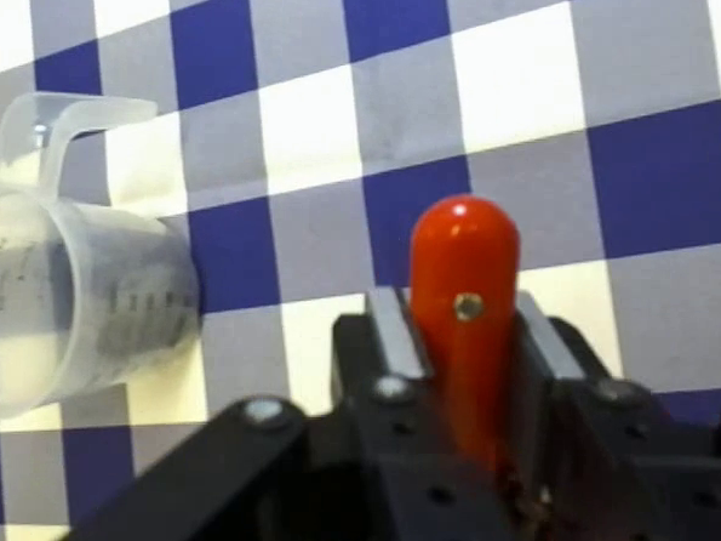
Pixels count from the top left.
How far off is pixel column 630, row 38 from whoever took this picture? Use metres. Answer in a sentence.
Its depth is about 0.296 metres.
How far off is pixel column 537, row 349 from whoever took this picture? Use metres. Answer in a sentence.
Its depth is about 0.151 metres.
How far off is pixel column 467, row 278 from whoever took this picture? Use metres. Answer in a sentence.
Its depth is about 0.157 metres.
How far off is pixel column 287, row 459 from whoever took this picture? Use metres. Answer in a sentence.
Its depth is about 0.115 metres.
